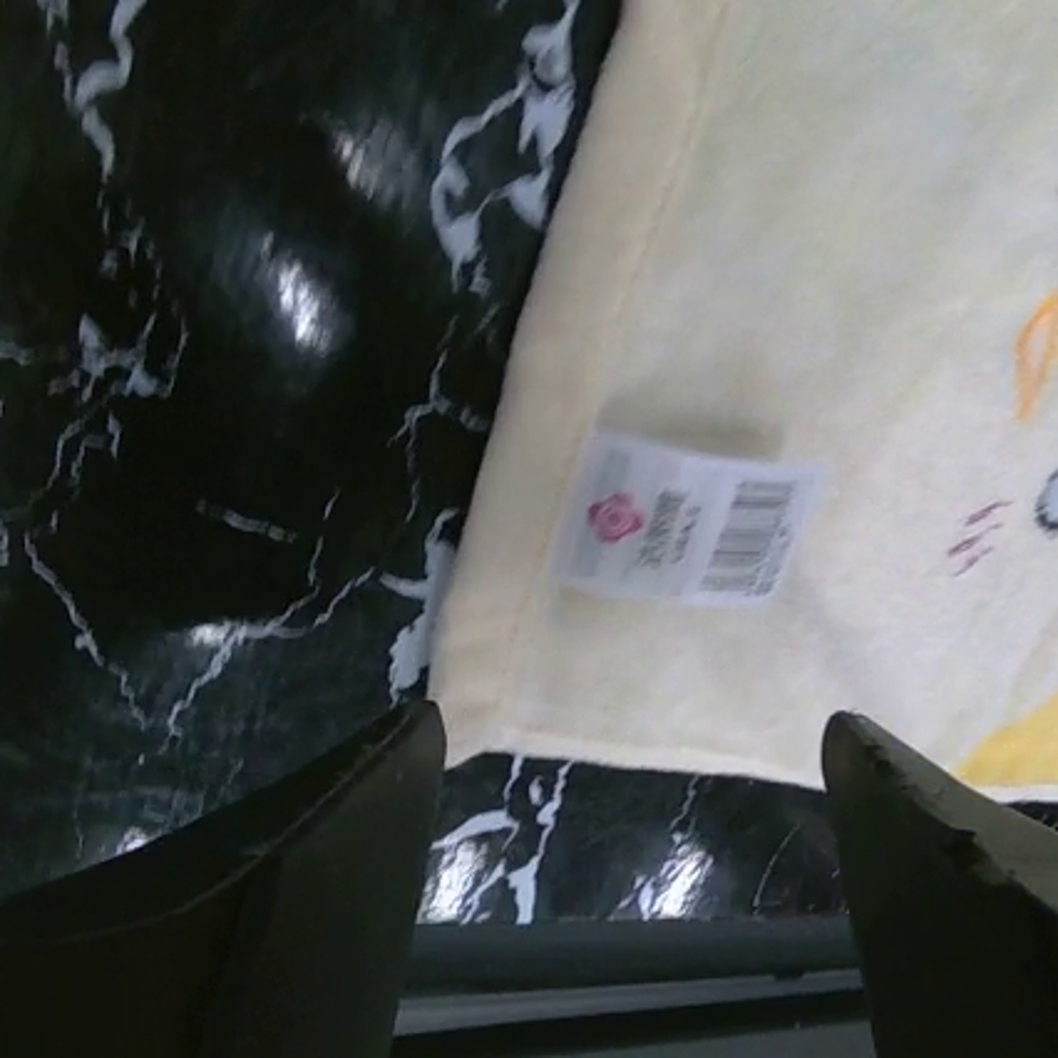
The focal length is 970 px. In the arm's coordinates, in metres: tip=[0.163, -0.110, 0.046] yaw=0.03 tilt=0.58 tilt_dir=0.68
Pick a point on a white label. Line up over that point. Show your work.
White label: at (679, 520)
Spot straight below the gripper: (542, 622)
Offset right in the picture ~ 0.025 m
Offset up in the picture ~ 0.018 m
Picture right, in the arm's axes = (cos(yaw), sin(yaw)) = (cos(0.03), sin(0.03)) = (1.000, 0.030)
Picture up, in the arm's axes = (-sin(yaw), cos(yaw)) = (-0.030, 1.000)
Move = offset right * picture right + offset up * picture up = 0.025 * (1.000, 0.030) + 0.018 * (-0.030, 1.000) = (0.024, 0.019) m
Target = tip + move = (0.163, -0.110) + (0.024, 0.019) = (0.187, -0.091) m
Distance to move = sqrt(0.024**2 + 0.019**2) = 0.031 m
Lined up before moving (within 0.02 m)? 0.031 >= 0.02, so no
